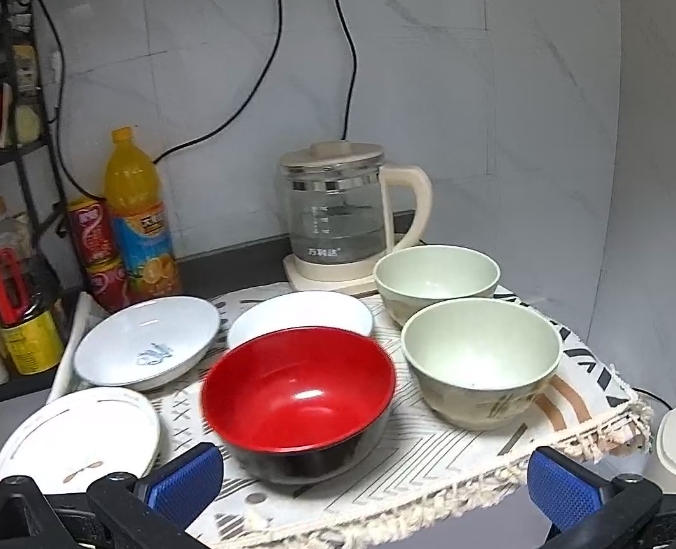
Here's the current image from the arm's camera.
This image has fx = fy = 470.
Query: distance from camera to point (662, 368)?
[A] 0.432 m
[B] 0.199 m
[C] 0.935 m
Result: [C]
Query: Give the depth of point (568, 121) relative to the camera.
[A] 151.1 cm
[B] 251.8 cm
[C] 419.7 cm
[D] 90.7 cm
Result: [D]
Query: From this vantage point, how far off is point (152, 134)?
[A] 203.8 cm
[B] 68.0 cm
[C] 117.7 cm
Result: [B]
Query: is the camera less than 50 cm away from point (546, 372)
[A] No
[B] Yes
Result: [B]
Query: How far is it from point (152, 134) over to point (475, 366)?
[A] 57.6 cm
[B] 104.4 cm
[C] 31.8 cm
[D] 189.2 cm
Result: [A]
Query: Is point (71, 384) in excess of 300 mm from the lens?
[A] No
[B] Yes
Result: [B]
